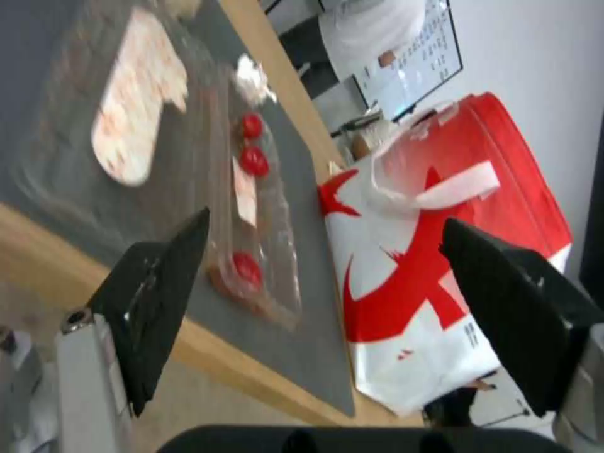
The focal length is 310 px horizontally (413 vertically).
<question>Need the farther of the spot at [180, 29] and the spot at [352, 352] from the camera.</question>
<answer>The spot at [352, 352] is deeper.</answer>
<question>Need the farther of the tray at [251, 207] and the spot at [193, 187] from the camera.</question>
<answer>The tray at [251, 207] is deeper.</answer>
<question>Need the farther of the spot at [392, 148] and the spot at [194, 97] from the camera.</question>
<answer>The spot at [392, 148] is deeper.</answer>
